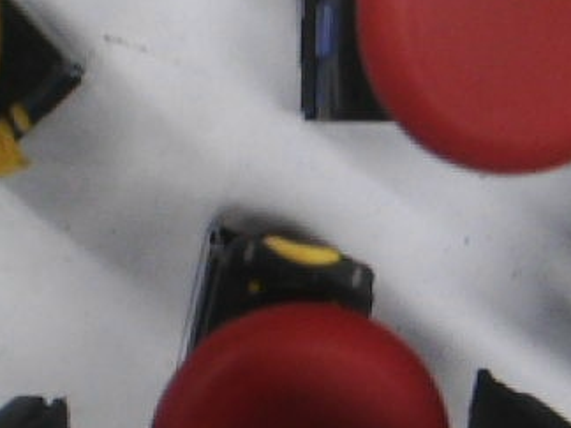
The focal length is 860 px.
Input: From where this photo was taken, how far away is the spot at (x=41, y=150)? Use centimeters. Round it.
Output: 17 centimeters
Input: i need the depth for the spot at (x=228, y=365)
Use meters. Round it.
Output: 0.10 meters
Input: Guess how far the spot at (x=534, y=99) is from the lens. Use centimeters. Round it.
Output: 10 centimeters
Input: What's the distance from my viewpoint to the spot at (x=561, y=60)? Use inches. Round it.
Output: 4 inches
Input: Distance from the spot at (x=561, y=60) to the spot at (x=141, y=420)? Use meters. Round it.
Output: 0.12 meters
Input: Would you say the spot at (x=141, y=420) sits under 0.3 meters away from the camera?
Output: Yep
